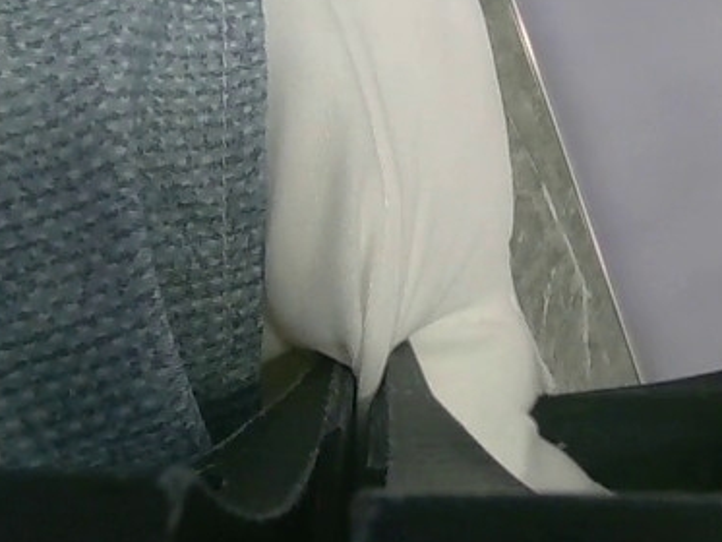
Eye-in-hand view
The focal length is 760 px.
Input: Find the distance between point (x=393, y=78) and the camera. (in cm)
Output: 14.3 cm.
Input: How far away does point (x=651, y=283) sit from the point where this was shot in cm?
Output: 66.4 cm.
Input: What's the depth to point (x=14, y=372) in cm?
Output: 10.5 cm.
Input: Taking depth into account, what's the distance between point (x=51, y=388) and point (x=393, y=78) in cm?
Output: 8.0 cm.
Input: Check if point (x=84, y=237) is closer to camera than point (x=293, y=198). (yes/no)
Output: Yes.
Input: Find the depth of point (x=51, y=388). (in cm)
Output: 10.7 cm.
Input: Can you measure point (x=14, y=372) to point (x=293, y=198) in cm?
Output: 5.0 cm.
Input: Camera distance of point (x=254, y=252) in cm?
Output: 12.5 cm.
